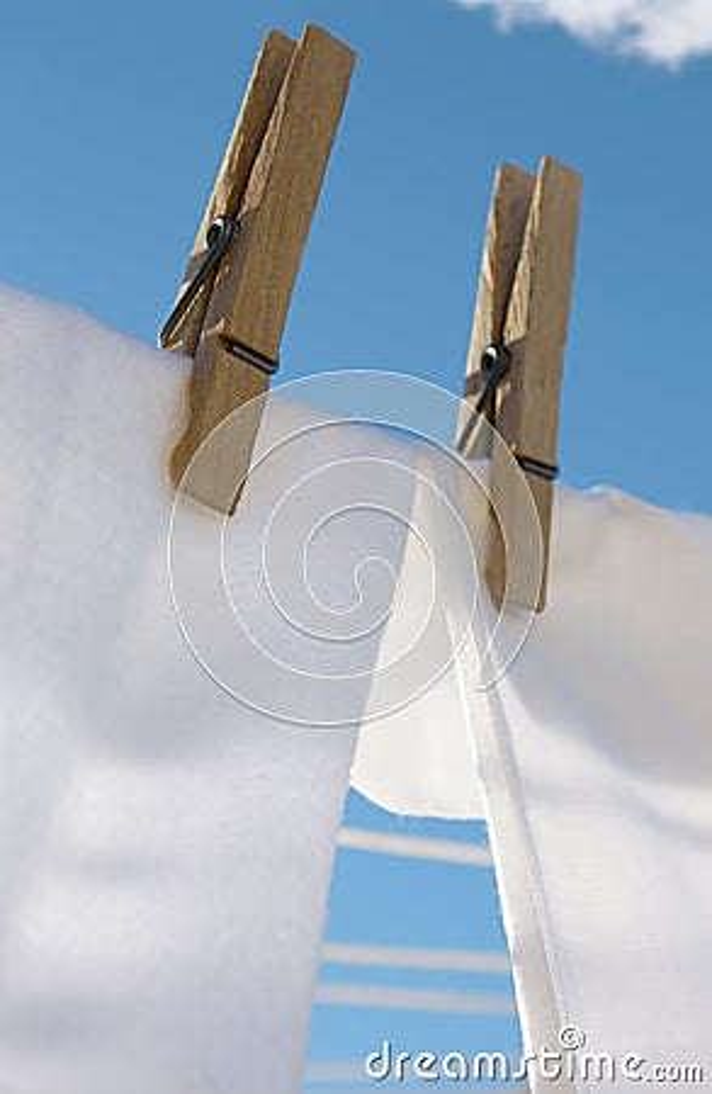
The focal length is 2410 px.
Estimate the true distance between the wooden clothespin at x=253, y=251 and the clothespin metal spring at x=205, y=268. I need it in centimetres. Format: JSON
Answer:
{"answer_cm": 1.3}
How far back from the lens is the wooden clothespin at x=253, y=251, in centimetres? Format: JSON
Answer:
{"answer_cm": 38.5}
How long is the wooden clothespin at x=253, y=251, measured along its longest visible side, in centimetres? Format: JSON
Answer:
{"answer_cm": 7.8}
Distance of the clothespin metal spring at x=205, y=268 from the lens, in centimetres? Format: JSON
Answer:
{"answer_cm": 39.5}
